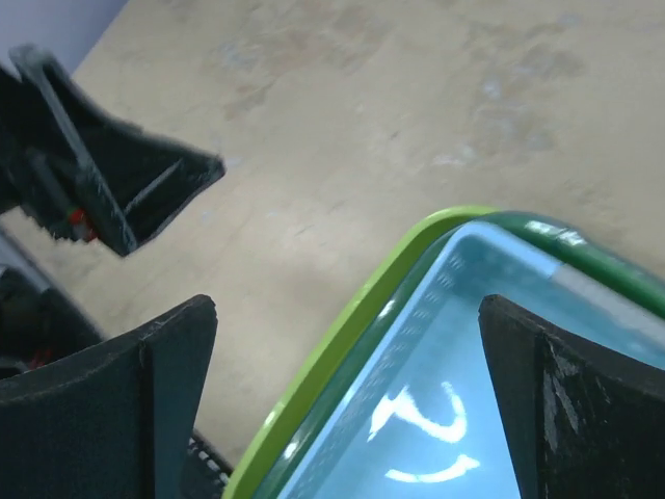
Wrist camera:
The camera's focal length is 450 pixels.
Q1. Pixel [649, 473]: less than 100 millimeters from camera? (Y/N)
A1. Y

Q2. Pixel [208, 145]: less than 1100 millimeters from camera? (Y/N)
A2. Y

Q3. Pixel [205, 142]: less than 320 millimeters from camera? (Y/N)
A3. N

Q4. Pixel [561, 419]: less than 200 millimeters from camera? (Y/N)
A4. Y

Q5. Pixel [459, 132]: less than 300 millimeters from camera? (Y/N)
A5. N

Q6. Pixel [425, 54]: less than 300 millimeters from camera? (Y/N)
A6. N

